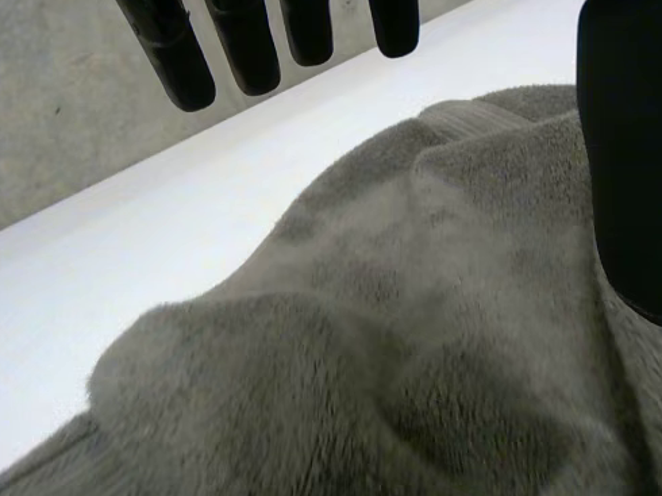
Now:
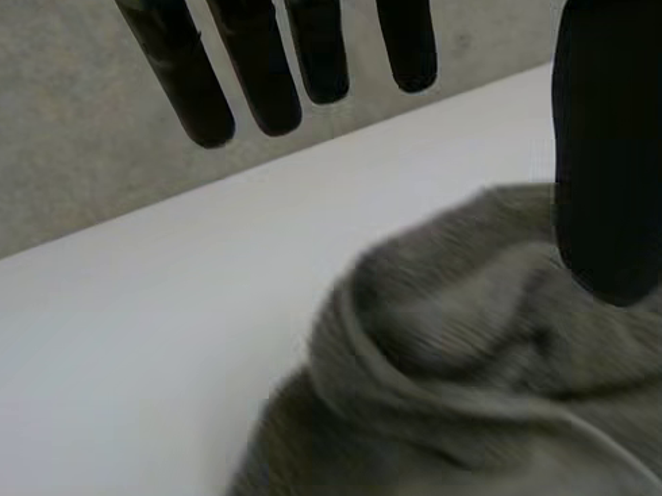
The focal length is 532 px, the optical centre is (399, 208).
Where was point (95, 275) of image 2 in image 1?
[7, 262]
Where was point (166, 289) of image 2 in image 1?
[77, 255]
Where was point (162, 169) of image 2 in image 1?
[70, 162]
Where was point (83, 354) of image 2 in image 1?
out of view
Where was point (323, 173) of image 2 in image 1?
[228, 139]
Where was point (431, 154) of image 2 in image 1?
[328, 105]
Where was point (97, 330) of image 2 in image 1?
[9, 300]
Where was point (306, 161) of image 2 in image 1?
[212, 134]
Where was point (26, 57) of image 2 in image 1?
out of view
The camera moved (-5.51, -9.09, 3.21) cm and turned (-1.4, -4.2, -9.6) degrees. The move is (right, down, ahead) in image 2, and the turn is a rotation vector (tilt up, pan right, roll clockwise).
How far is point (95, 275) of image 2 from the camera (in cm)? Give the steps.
Same point in image 1: (7, 262)
Lens distortion: small
Without the rotation = (7, 262) rotated by (1.4, 4.2, 9.6) degrees = (62, 187)
Disparity in y = 187 - 275 = -88 px
Pixels from centre = 187 - 208 = -21 px
Depth = (focal length · move down - pixels from centre · move ahead) / disparity = (532 · (-9.09) - (-21) · 3.21) / (-88) = (-4835.88 - (-67.41)) / (-88) = -4768.47 / (-88) = 54.2 cm
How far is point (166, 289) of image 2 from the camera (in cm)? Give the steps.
Same point in image 1: (77, 255)
Lens distortion: small
Without the rotation = (77, 255) rotated by (1.4, 4.2, 9.6) degrees = (126, 191)
Disparity in y = 191 - 289 = -98 px
Pixels from centre = 191 - 208 = -17 px
Depth = (focal length · move down - pixels from centre · move ahead) / disparity = (532 · (-9.09) - (-17) · 3.21) / (-98) = (-4835.88 - (-54.57)) / (-98) = -4781.31 / (-98) = 48.8 cm
